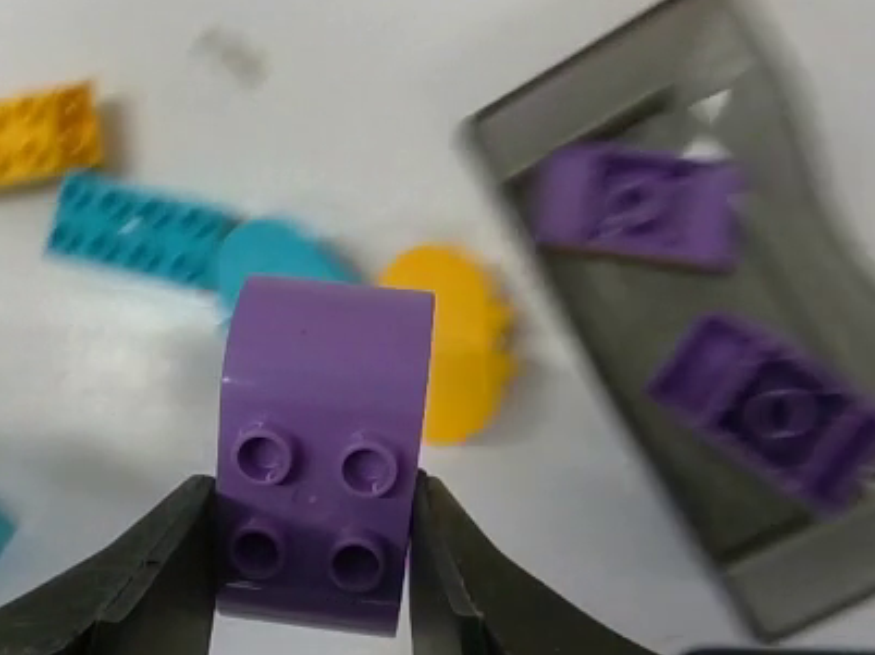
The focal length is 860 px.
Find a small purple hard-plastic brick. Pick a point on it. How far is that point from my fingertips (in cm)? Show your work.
Where the fingertips would meet: pixel (312, 497), depth ≈ 14.9 cm
Small purple hard-plastic brick: pixel (745, 388), depth ≈ 24.0 cm
Forward = object depth − fingertip depth = 24.0 − 14.9 = 9.1 cm
Right of the fingertips ≈ 11.9 cm
Down from the fingertips ≈ -1.9 cm
Distance = √(forward² + right² + down²) = √(9.1² + 11.9² + (-1.9)²) = 15.1 cm
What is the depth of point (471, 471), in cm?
29.4
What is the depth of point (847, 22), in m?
0.273
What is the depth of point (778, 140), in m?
0.276
